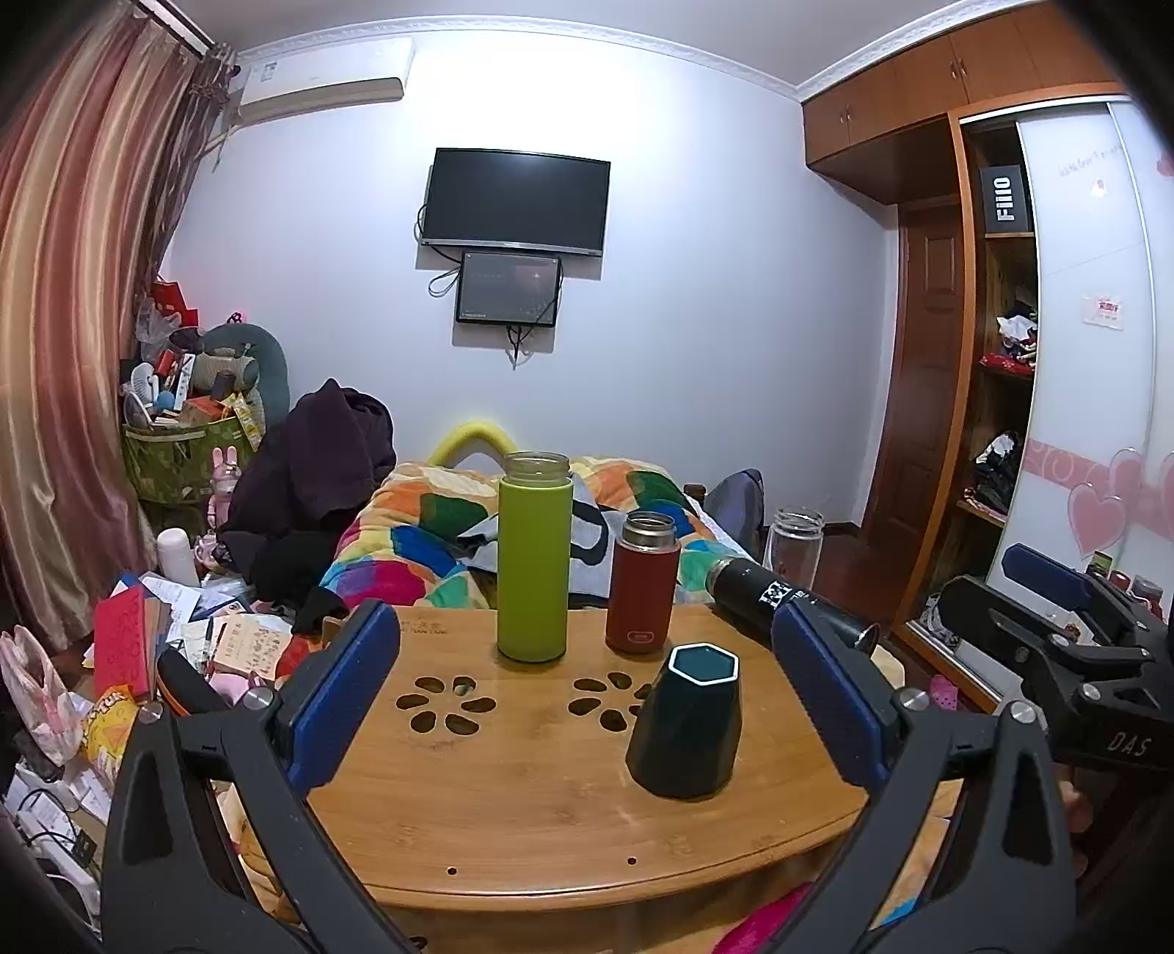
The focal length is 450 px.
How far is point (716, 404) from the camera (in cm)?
203.1
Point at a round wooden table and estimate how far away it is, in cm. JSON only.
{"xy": [514, 793], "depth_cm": 22.9}
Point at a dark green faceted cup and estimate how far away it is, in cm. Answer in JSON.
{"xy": [687, 723], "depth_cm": 22.6}
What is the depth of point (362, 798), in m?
0.199
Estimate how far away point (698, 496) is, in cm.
143.8
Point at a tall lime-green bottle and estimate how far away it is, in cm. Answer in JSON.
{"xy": [534, 558], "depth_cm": 36.0}
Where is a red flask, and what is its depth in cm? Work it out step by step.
Position in the image: (643, 584)
Edges: (611, 580), (675, 587)
Size in the image = sqrt((675 - 611)**2 + (587 - 580)**2) = 64 px
Real size ~ 5.9 cm
Distance from the camera = focal length * real size / size in the image = 450 * 5.9 / 64 = 41.5 cm
